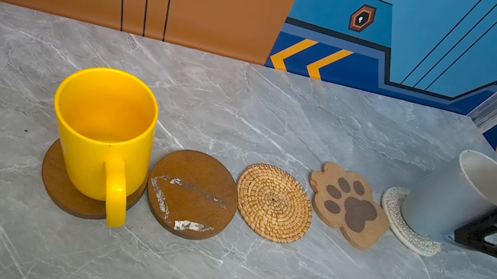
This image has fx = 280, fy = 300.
Tell me which of the yellow mug @ 106,104 and the white woven round coaster @ 424,246 is more distant from the lens.
The white woven round coaster

Judging by the image, how wide do you think the dark brown disc coaster @ 192,184 is?
0.107 m

Figure out the length of the yellow mug @ 106,104.
0.125 m

Does a 0.03 m opening suffice to grasp the yellow mug @ 106,104 across its width? Write 1 for yes and 0 for no.
0

